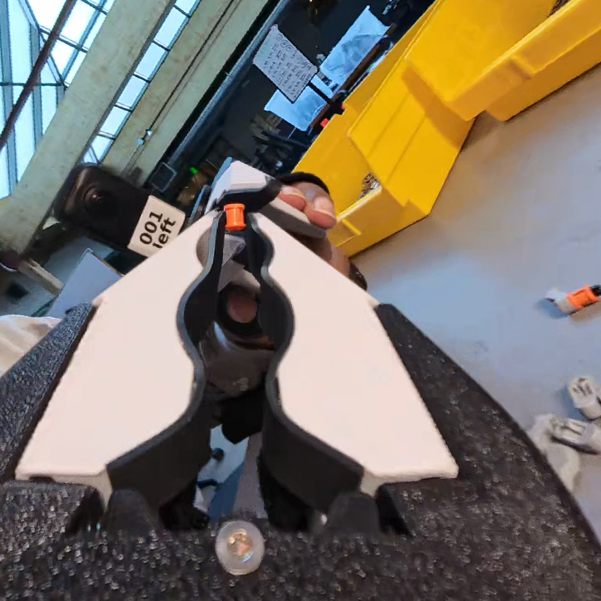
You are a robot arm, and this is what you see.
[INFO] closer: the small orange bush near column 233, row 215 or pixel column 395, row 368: pixel column 395, row 368
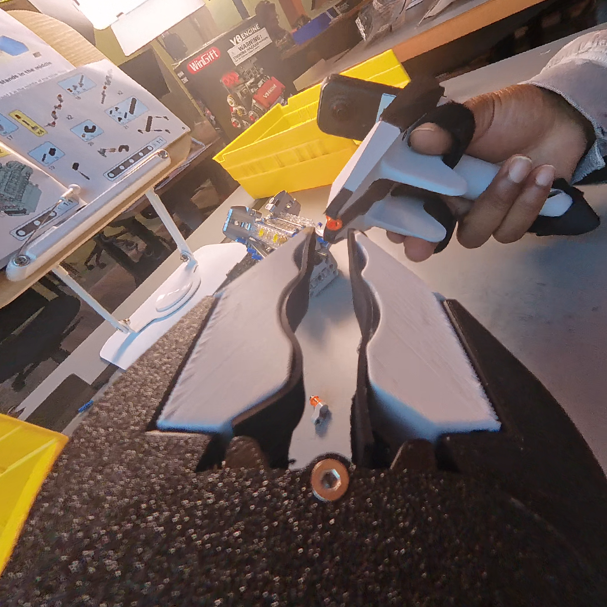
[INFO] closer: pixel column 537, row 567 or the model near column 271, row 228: pixel column 537, row 567
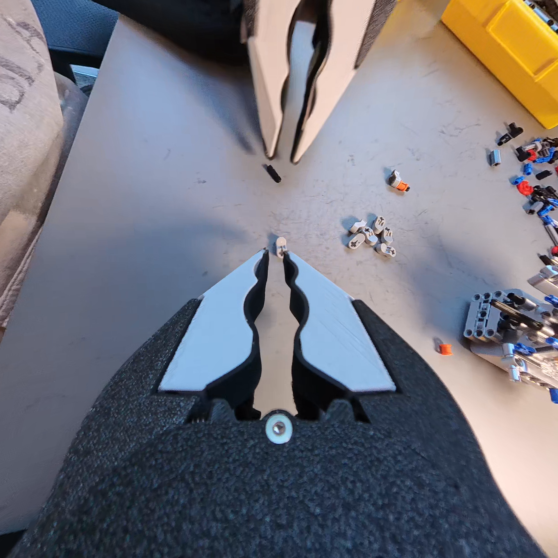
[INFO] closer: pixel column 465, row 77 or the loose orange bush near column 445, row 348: the loose orange bush near column 445, row 348
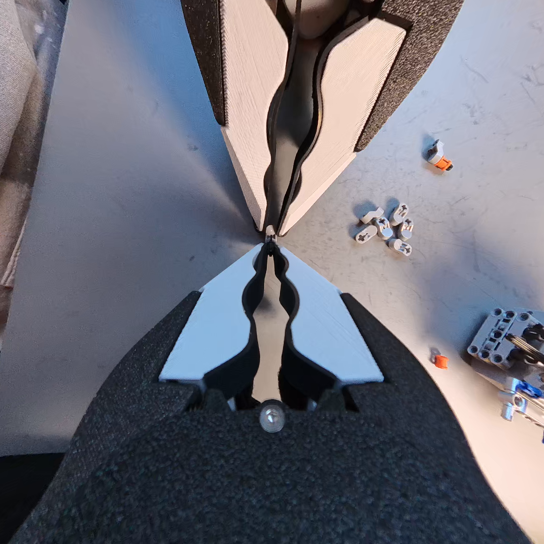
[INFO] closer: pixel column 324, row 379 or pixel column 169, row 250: pixel column 324, row 379
